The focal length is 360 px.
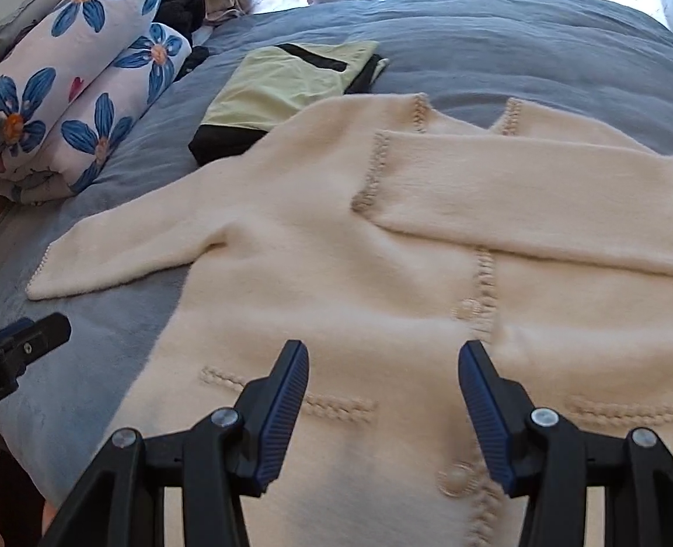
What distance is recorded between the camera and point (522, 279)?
25.4cm

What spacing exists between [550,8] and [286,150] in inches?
33.75

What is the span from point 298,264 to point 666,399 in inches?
12.46

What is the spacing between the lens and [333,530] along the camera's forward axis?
0.173 metres

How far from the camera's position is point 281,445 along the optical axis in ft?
0.286

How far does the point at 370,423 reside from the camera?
0.214 meters

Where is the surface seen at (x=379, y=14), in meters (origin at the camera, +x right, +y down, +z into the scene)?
(0.095, -0.701, 0.783)

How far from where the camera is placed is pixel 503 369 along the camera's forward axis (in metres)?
0.191

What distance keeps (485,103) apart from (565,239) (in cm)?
26.4

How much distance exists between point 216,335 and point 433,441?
0.199 meters

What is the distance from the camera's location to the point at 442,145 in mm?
363

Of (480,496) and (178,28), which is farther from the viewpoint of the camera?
(178,28)

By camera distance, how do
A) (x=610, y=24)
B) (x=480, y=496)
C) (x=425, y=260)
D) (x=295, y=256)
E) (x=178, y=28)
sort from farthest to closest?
(x=178, y=28)
(x=610, y=24)
(x=295, y=256)
(x=425, y=260)
(x=480, y=496)

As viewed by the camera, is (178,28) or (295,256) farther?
(178,28)

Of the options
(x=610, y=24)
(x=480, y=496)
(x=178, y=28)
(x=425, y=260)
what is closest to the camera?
(x=480, y=496)

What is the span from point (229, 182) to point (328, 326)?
265 mm

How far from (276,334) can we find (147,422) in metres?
0.139

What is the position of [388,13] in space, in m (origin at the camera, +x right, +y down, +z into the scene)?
(0.116, -0.693, 0.766)

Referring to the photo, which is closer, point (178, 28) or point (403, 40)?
point (403, 40)

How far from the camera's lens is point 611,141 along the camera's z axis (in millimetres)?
316

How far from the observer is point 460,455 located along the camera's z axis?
180 mm

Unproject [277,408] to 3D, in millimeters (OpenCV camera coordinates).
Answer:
(-16, 36, 89)

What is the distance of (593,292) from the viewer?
228 millimetres
